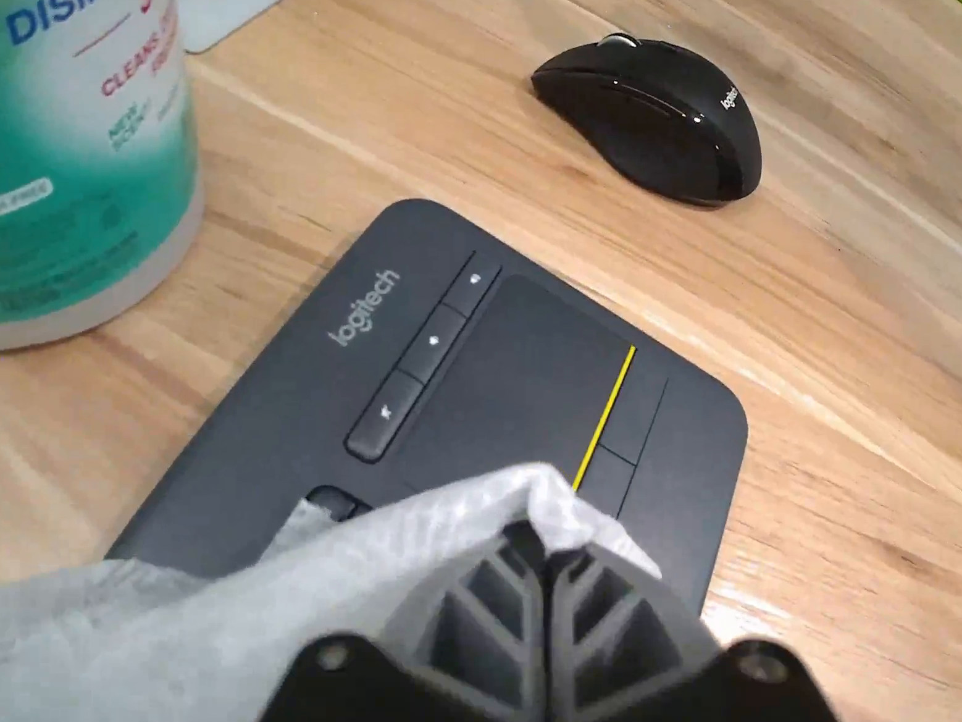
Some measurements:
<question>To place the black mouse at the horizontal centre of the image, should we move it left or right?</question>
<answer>left</answer>
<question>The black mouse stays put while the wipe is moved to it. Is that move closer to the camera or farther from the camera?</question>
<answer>farther</answer>
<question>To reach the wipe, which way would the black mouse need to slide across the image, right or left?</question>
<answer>left</answer>
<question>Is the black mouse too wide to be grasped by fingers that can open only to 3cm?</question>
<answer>yes</answer>
